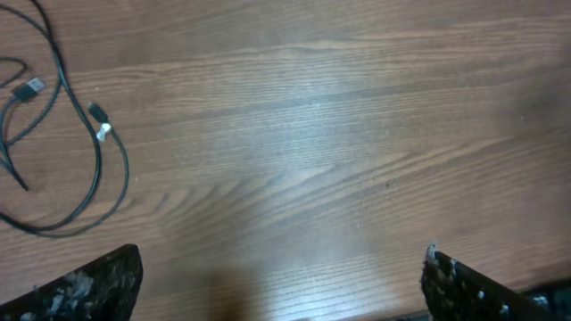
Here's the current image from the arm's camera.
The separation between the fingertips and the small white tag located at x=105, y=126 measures 33.5 centimeters.
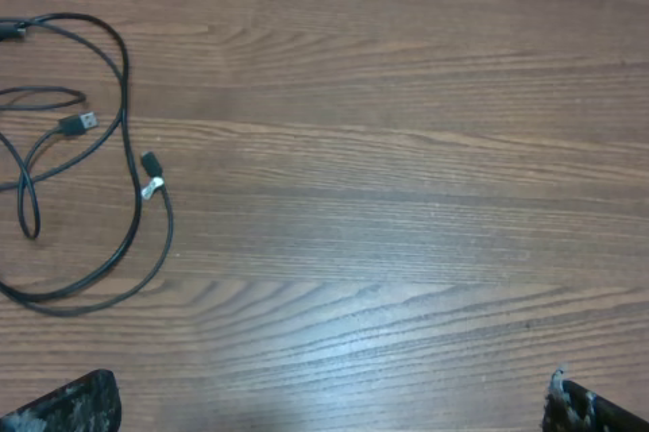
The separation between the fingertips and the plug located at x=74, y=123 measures 41.2 centimeters.
